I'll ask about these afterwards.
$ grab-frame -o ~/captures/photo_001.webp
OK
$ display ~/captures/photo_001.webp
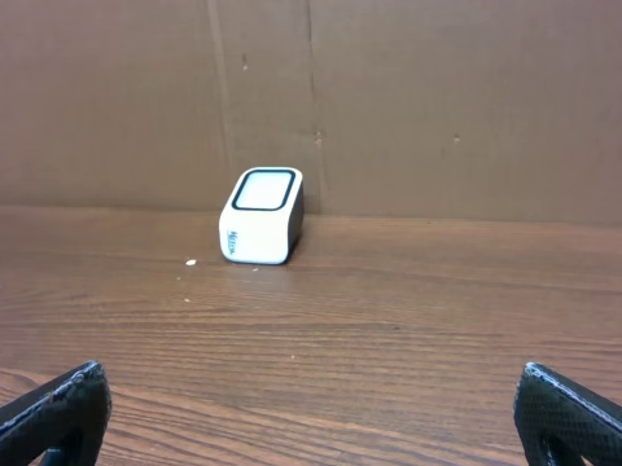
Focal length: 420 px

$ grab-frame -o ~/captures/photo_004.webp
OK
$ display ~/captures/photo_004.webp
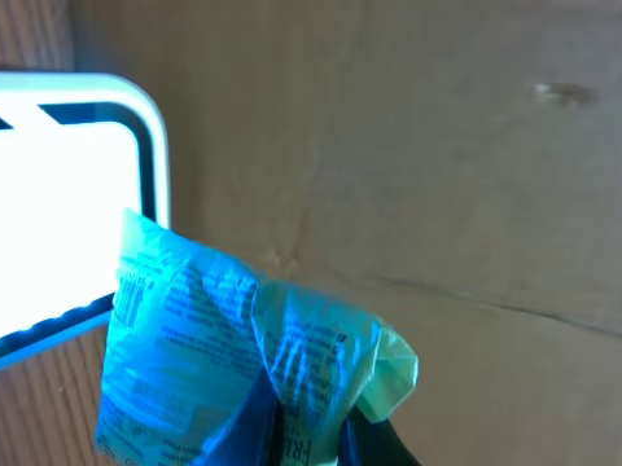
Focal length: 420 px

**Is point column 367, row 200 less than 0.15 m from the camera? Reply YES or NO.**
NO.

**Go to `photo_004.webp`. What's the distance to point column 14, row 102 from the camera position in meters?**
From where the picture was taken, point column 14, row 102 is about 0.109 m away.

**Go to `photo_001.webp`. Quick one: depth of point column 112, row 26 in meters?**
Point column 112, row 26 sits 0.633 m from the camera.

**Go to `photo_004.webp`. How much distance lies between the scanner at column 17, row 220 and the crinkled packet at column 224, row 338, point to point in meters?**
Taking depth into account, the scanner at column 17, row 220 and the crinkled packet at column 224, row 338 are 0.074 m apart.

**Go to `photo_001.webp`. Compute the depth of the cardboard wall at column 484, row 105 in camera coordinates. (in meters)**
The cardboard wall at column 484, row 105 is at a depth of 0.552 m.

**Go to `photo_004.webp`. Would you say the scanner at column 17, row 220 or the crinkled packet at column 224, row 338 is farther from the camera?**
Checking the scanner at column 17, row 220 against the crinkled packet at column 224, row 338, the farther from the camera turns out to be the scanner.

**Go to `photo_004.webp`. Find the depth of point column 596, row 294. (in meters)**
Seen from the camera, point column 596, row 294 lies at a depth of 0.188 m.

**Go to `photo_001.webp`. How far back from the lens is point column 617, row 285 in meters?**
The picture puts point column 617, row 285 at a depth of 0.440 m.

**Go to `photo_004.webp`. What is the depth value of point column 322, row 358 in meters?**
Judging by eye, point column 322, row 358 is 0.076 m from the camera.

